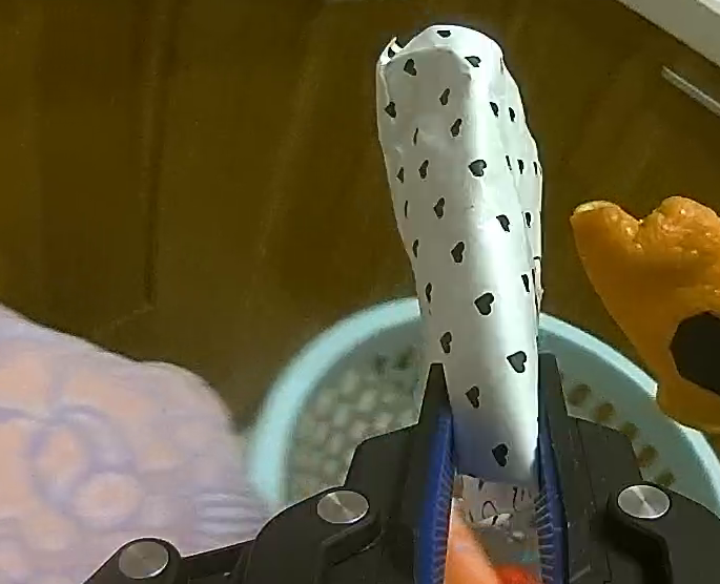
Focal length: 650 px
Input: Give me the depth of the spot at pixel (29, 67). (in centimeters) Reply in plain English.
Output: Roughly 34.0 cm from the viewpoint.
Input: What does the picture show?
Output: A black and blue gripper holds a white item with black heart prints above a light blue basket, with an orange object on the right and a pink and purple patterned item on the left.
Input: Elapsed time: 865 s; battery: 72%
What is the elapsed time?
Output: The elapsed time is 865 s.
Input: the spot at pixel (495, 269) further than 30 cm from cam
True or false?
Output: False
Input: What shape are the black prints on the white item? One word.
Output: Heart
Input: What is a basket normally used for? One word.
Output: Storage
